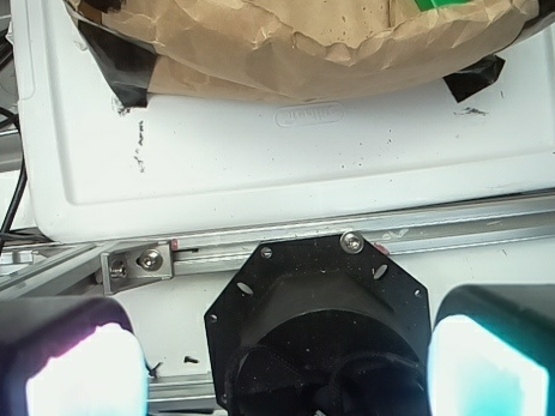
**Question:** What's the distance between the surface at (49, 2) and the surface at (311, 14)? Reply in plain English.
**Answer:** It's about 210 millimetres.

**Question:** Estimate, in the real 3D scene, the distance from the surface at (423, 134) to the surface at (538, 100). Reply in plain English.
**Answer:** Somewhere around 95 millimetres.

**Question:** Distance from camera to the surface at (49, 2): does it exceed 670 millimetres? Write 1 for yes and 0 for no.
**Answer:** 0

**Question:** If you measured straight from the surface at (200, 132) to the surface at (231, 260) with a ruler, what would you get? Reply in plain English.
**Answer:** Roughly 99 millimetres in a straight line.

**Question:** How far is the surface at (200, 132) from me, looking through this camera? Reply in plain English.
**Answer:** It's roughly 296 millimetres from the lens.

